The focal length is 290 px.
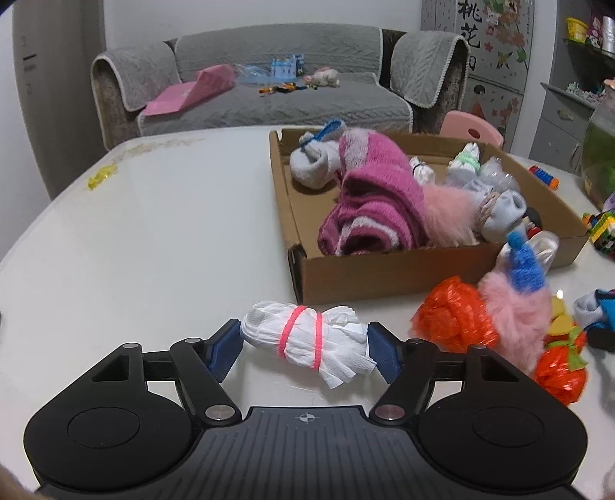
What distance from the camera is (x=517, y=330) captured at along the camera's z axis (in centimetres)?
13.5

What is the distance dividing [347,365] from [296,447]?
0.088 metres

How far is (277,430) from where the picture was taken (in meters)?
0.054

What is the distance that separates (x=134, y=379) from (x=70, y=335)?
0.170 metres

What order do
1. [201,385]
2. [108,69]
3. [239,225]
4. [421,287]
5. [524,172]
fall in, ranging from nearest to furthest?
[201,385] < [421,287] < [239,225] < [524,172] < [108,69]

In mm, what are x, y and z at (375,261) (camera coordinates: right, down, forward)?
(40, -1, 167)

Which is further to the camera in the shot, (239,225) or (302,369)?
(239,225)

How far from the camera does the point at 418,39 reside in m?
0.882

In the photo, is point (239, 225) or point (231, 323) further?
point (239, 225)

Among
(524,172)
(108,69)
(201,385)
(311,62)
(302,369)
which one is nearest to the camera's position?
(201,385)

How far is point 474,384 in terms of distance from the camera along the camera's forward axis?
0.065 meters

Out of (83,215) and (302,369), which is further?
(83,215)

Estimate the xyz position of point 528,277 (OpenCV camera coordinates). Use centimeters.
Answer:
(13.5, 0.9, 13.9)

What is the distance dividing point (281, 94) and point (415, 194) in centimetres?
108.2

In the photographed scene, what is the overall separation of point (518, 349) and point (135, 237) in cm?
32.8

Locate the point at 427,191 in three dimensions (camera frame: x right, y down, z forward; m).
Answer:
(0.107, -0.064, 0.237)

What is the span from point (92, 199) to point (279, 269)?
0.998 feet

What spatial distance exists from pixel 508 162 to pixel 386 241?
0.304 metres

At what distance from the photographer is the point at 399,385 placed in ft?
0.236

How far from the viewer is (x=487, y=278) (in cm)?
15.8

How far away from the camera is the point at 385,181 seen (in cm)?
18.3

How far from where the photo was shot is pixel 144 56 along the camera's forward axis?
91.8cm

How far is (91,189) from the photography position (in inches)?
13.06
